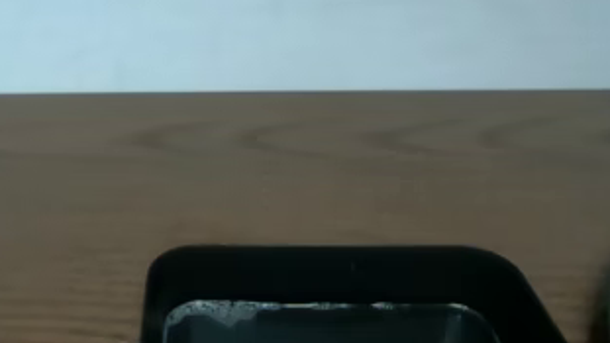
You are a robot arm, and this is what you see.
Say the depth of the point at column 534, row 281.
A. 65.3cm
B. 107.6cm
C. 39.7cm
Answer: C
The point at column 363, row 322 nearer to the lens than the point at column 120, row 177?
A. Yes
B. No
Answer: A
Between the point at column 173, row 157 and the point at column 389, row 46, which is at greater depth?
A. the point at column 389, row 46
B. the point at column 173, row 157
Answer: A
Compute the depth of the point at column 430, row 283 in camera coordinates.
A. 19.5cm
B. 63.0cm
C. 35.1cm
D. 113.4cm
Answer: C
Estimate the camera's range to the point at column 140, row 149.
A. 35.3cm
B. 50.0cm
Answer: B
